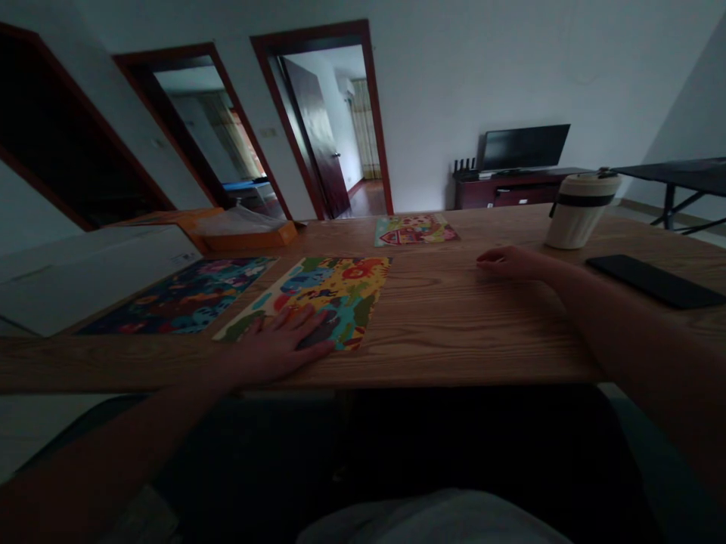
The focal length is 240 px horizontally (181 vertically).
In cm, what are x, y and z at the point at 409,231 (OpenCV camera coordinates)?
(14.2, -16.4, 70.9)

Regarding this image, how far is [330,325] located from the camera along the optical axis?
14.93 inches

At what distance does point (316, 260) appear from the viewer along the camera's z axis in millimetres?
605

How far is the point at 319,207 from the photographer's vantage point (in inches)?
120.10

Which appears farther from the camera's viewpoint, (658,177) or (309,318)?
(658,177)

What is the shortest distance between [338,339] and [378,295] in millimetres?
130

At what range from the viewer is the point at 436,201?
260.2cm

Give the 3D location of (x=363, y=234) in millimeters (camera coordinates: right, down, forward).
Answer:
(3, -156, 740)

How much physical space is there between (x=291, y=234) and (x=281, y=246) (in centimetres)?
6.4

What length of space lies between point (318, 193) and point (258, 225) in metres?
2.43

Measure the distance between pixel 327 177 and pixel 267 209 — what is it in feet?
9.01

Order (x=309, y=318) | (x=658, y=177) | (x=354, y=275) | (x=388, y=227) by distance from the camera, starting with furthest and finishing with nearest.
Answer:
1. (x=658, y=177)
2. (x=388, y=227)
3. (x=354, y=275)
4. (x=309, y=318)

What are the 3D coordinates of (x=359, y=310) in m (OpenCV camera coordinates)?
(-0.004, 0.085, 0.402)

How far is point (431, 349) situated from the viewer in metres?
0.31

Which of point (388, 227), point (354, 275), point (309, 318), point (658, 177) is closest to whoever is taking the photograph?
point (309, 318)

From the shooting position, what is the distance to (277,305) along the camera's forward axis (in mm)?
452

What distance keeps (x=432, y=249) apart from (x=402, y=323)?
0.959ft

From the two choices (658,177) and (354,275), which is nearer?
(354,275)

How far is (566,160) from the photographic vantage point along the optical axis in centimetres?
216.5

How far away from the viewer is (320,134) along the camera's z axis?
2.72 m

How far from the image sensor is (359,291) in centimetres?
45.6

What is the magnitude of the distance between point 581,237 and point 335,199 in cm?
324.9
